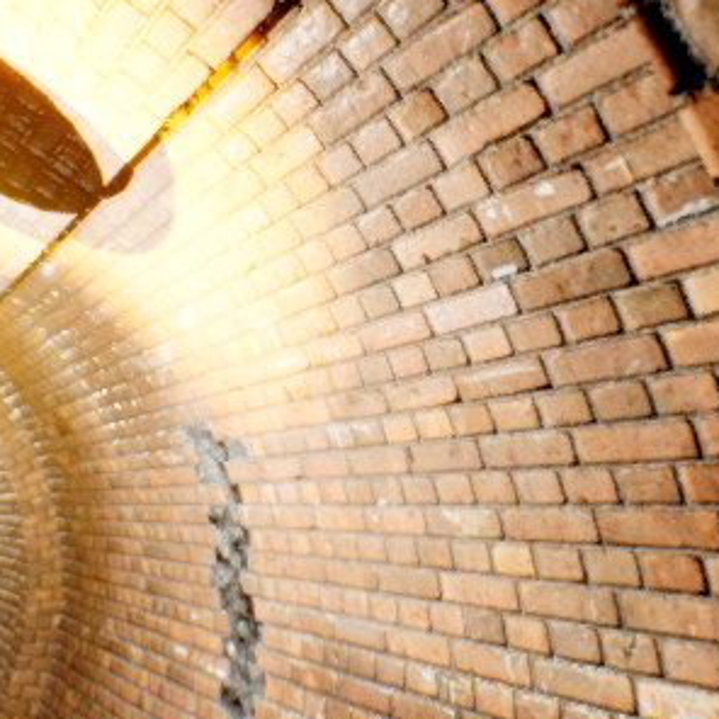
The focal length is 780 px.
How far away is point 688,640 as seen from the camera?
65.2 inches

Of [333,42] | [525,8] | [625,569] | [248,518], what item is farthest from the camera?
[248,518]

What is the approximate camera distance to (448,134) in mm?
1638

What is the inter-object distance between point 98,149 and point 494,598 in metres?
1.69

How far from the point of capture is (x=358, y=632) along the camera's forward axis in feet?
8.78

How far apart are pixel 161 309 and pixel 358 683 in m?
1.55

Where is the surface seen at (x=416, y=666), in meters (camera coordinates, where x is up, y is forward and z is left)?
(-0.90, 2.42, -0.18)

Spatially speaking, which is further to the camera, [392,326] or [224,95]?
[392,326]

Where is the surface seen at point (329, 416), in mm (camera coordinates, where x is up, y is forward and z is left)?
(-171, 2562, 93)

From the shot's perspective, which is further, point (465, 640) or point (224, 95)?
point (465, 640)

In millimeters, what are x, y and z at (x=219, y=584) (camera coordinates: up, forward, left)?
(-967, 3561, 607)

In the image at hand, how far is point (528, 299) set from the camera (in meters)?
1.73

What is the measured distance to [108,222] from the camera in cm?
287

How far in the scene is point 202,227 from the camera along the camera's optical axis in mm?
2513

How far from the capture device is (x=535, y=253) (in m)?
1.65

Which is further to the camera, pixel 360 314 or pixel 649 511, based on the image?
pixel 360 314

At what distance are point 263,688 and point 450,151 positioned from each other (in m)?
2.39

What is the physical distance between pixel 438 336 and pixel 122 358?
2.11 meters

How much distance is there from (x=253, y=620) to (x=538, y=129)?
2483 millimetres

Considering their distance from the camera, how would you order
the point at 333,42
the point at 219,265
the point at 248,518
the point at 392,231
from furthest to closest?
1. the point at 248,518
2. the point at 219,265
3. the point at 392,231
4. the point at 333,42

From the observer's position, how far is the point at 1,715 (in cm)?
541

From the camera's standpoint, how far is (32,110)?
87.1 inches

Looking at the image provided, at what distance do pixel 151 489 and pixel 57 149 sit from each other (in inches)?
85.1
